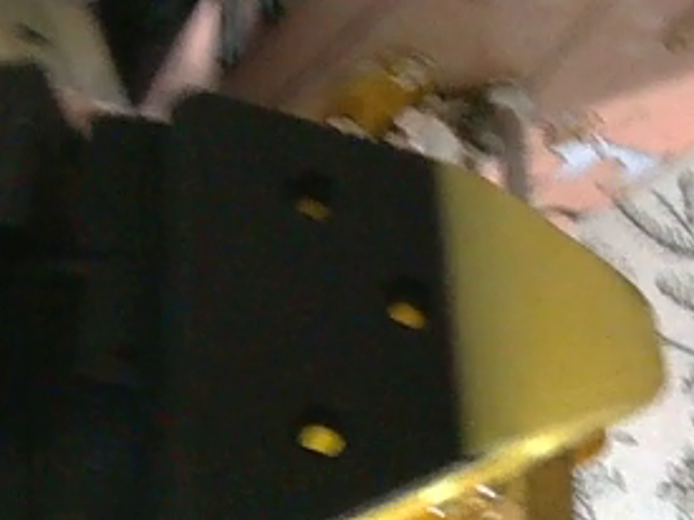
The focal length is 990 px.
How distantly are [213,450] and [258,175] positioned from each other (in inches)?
1.27

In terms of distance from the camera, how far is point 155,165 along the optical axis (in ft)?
0.39

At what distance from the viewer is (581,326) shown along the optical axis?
0.389 ft

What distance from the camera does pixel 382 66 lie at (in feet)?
0.49

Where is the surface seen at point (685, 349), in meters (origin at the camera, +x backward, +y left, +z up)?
(-0.192, -0.065, -0.017)

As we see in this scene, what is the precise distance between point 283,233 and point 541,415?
0.04 metres

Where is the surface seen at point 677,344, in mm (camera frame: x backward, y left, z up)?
(-193, -64, -16)

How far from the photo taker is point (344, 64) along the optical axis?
0.15m

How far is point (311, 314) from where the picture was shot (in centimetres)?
10.9

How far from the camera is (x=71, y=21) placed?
0.474 ft

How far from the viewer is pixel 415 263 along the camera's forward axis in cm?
11.2

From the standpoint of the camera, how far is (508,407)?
0.11 meters

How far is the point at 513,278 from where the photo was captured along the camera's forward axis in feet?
0.38

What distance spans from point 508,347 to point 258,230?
31mm

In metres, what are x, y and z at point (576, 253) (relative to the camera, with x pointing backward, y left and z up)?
(-0.123, -0.028, 0.001)

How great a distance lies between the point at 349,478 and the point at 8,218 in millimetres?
47

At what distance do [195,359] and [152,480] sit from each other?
0.01 m

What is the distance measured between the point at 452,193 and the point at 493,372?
0.071ft
